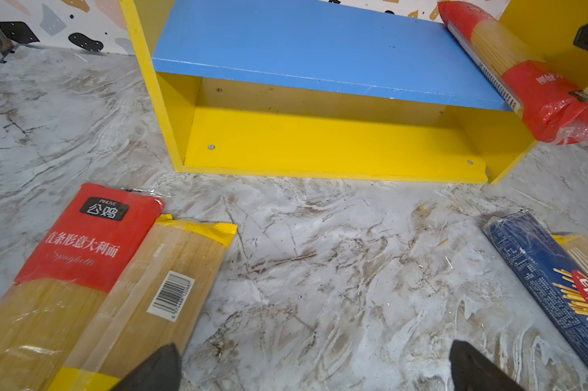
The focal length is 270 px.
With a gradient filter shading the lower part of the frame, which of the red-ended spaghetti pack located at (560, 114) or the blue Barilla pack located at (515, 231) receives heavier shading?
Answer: the blue Barilla pack
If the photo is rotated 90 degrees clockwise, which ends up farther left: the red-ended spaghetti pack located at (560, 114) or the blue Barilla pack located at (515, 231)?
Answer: the blue Barilla pack
